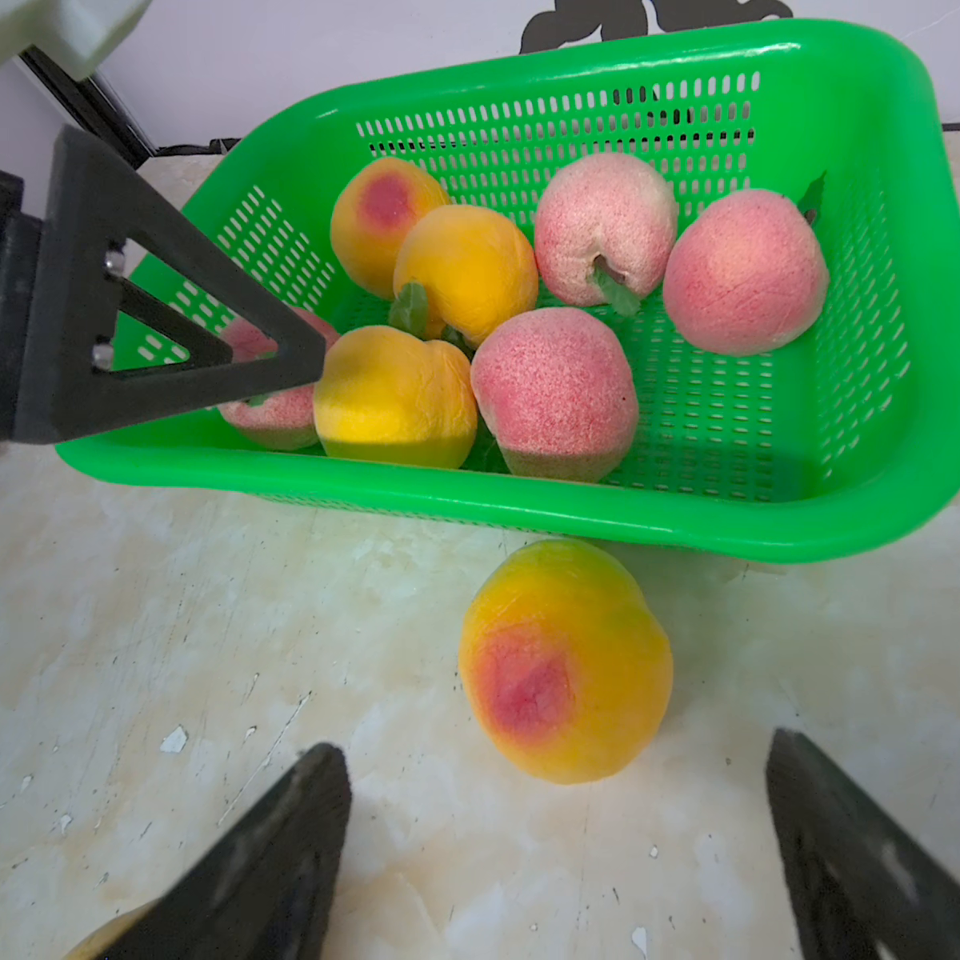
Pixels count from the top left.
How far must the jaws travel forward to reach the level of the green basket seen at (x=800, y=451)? About 172 mm along the axis.
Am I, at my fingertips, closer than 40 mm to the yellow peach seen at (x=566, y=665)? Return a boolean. False
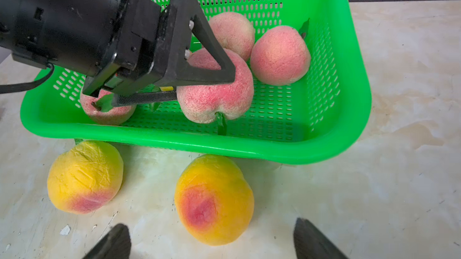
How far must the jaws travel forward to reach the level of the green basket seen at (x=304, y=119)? About 176 mm along the axis.
